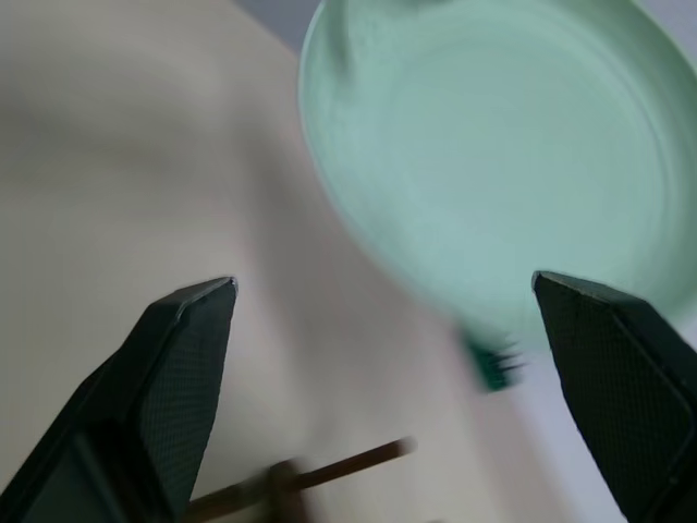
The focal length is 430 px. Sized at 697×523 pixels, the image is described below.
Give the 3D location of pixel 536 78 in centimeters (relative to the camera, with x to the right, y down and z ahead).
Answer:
(10.1, -9.5, 22.2)

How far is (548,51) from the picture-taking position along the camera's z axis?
0.729 feet

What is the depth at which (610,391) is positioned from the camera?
7.3 centimetres

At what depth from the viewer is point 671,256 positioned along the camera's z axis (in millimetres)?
195

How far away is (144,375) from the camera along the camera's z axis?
6.1 cm

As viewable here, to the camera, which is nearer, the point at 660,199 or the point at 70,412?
the point at 70,412

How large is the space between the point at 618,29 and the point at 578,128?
0.055 meters

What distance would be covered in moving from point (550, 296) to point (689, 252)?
5.86 inches

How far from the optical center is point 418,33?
0.695ft

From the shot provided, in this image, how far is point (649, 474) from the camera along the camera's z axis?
2.55 inches

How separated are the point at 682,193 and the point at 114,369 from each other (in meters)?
0.244

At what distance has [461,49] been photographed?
0.711 ft

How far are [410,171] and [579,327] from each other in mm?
139

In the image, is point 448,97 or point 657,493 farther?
point 448,97

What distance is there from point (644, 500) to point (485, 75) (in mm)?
204

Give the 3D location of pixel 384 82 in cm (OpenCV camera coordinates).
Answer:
(2.1, -8.8, 21.2)

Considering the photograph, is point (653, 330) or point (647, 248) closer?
point (653, 330)

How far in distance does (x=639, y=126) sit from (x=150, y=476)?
0.845 ft

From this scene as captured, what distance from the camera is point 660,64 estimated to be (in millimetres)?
214

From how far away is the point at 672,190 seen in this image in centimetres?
20.4

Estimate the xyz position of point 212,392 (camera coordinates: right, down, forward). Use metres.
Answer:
(-0.026, 0.026, 0.086)
